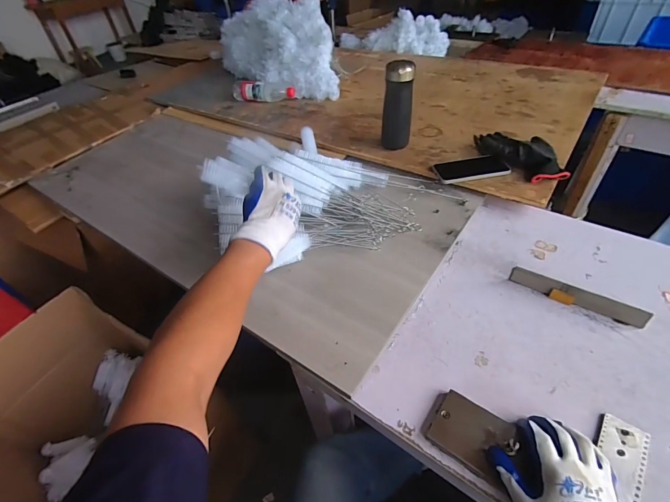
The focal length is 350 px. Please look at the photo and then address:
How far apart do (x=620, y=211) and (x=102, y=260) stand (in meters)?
2.062

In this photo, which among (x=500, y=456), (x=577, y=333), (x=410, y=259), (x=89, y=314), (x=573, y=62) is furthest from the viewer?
(x=573, y=62)

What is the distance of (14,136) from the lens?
1207 millimetres

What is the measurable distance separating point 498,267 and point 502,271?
1.2cm

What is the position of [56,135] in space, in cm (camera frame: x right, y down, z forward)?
(-99.5, -41.3, 121.2)

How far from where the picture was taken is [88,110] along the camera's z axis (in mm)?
1329

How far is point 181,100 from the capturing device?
4.448ft

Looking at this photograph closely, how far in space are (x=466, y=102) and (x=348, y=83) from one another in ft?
1.455

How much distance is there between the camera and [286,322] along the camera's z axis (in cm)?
60.6

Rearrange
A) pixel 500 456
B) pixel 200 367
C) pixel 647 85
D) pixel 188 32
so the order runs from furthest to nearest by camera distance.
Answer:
pixel 188 32
pixel 647 85
pixel 500 456
pixel 200 367

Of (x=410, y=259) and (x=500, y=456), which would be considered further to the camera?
(x=410, y=259)

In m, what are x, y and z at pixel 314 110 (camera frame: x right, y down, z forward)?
(-0.070, -0.470, 1.170)

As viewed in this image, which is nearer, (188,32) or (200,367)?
(200,367)

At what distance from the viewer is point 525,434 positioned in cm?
43.7

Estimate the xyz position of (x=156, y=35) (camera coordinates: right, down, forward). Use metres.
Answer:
(-1.077, -1.302, 2.089)

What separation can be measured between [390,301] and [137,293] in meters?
1.120

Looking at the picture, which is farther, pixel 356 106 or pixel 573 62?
pixel 573 62

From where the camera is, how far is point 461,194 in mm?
815

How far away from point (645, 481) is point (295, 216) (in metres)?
0.556

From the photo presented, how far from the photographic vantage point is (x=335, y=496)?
51.1 centimetres

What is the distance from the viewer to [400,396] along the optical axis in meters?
0.517

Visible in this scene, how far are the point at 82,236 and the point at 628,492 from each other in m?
1.425

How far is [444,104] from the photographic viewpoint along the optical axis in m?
1.121
